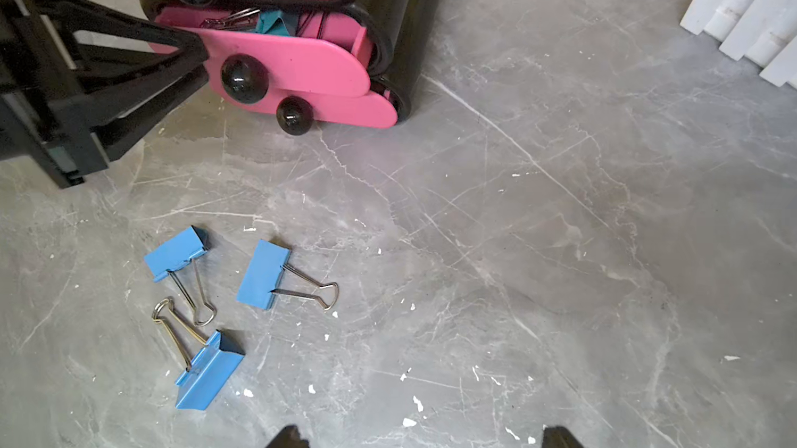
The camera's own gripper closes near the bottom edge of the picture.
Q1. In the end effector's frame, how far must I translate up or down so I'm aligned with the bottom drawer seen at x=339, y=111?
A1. up by 4.2 cm

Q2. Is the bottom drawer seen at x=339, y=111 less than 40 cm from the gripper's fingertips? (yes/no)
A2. yes

